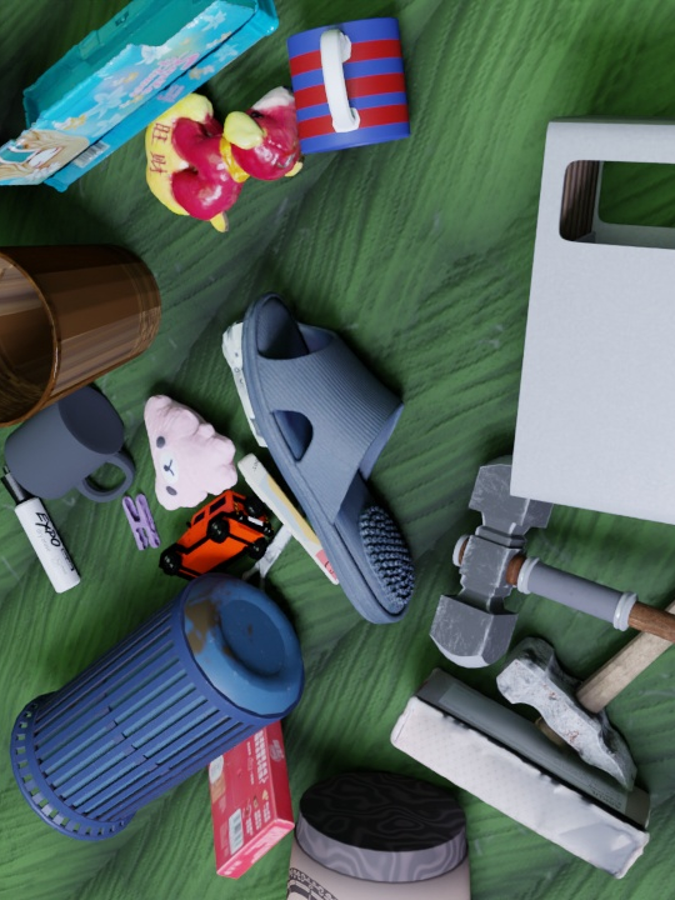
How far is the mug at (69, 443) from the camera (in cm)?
98.8
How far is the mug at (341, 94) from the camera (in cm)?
75.9
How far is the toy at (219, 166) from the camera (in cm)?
84.8
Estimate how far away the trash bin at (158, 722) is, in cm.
95.9
